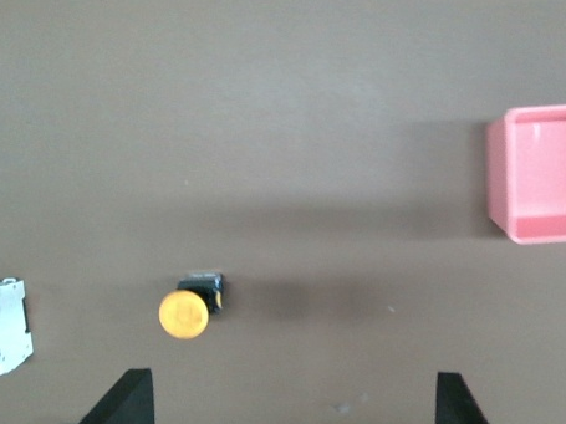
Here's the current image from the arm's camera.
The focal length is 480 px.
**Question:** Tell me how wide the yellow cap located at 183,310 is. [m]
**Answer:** approx. 0.039 m

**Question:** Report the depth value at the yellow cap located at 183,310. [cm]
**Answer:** approx. 38.2 cm

